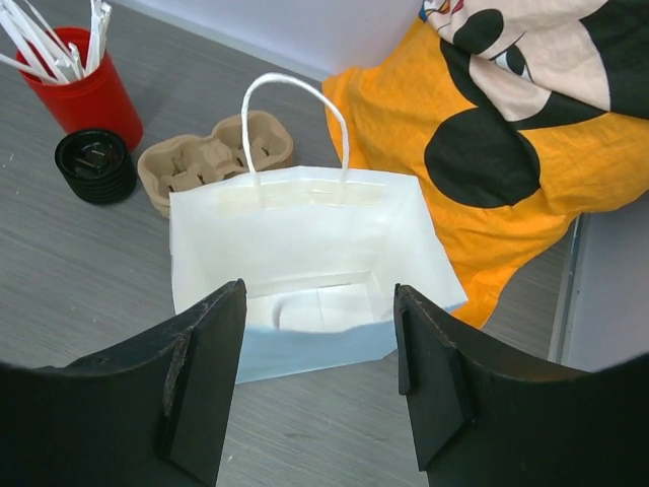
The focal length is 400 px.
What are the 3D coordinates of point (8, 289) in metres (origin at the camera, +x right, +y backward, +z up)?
(-0.424, -0.524, -0.062)

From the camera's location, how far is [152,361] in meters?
0.071

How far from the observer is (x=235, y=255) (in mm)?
373

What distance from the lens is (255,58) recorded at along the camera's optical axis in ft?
2.418

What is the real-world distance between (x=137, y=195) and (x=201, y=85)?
0.237 meters

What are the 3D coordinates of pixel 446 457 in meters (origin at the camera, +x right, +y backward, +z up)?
(0.026, -0.085, -0.046)

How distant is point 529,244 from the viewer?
536 mm

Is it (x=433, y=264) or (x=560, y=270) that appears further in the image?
(x=560, y=270)

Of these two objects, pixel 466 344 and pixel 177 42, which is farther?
pixel 177 42

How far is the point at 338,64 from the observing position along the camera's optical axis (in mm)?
726

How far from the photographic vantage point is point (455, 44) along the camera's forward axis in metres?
0.454

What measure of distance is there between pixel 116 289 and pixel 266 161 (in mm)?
271

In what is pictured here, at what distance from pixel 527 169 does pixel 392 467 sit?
1.291ft

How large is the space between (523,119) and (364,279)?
9.91 inches

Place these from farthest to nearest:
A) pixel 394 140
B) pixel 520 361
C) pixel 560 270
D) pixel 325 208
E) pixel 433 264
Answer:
pixel 560 270 > pixel 394 140 > pixel 325 208 > pixel 433 264 > pixel 520 361

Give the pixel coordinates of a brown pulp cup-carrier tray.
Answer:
(213, 157)

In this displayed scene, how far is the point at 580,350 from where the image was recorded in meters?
0.570

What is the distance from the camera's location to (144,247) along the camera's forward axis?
1.861ft

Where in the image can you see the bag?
(304,244)

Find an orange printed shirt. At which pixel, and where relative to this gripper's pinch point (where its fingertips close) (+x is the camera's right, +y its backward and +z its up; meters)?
[507,132], offset (0.209, -0.299, 0.144)
